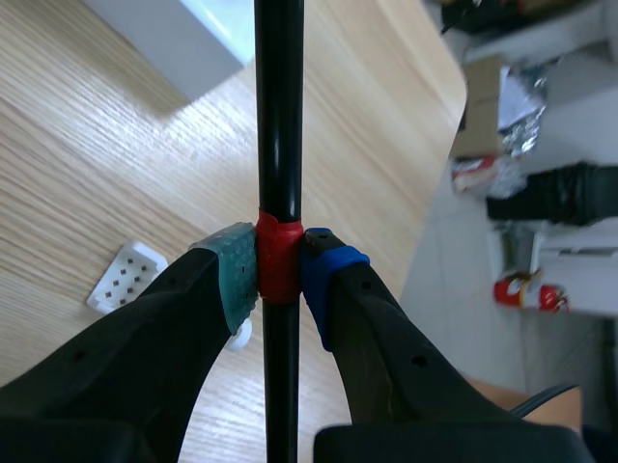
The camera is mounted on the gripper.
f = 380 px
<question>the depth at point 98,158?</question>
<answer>24.3 centimetres</answer>
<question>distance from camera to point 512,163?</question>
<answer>182.5 centimetres</answer>
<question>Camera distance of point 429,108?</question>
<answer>49.4 centimetres</answer>
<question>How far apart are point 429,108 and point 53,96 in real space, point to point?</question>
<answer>41.5 centimetres</answer>
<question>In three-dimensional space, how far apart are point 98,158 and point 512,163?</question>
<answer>194.6 centimetres</answer>
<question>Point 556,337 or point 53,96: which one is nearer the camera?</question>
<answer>Point 53,96</answer>
